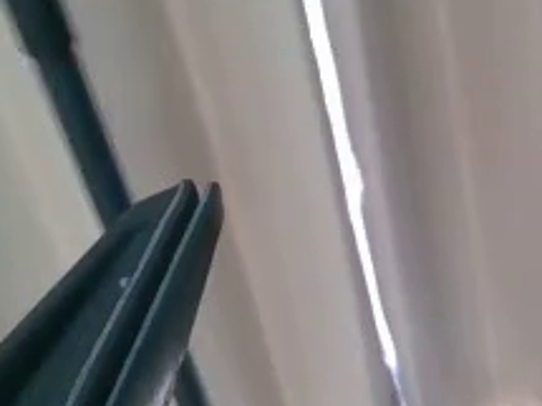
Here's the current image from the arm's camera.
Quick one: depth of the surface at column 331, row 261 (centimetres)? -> 83.1cm
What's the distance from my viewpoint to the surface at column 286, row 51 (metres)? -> 0.705m
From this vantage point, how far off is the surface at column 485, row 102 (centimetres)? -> 77.0cm
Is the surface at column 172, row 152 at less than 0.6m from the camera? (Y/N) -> N
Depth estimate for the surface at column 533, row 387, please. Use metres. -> 0.979m
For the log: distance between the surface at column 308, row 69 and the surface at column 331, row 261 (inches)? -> 8.3in
